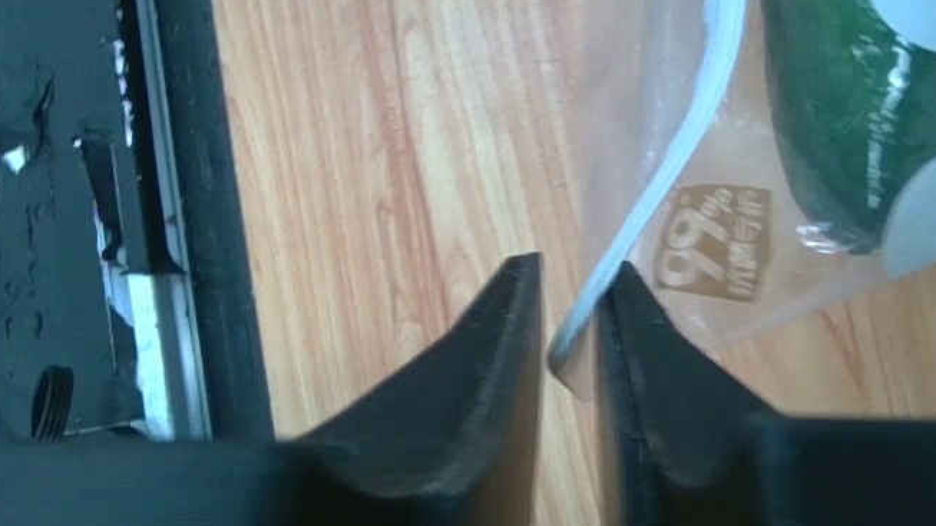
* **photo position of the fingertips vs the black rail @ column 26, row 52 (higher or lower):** lower
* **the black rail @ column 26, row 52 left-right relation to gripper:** left
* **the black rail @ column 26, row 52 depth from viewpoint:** 35.1 centimeters
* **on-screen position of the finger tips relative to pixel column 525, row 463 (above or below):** above
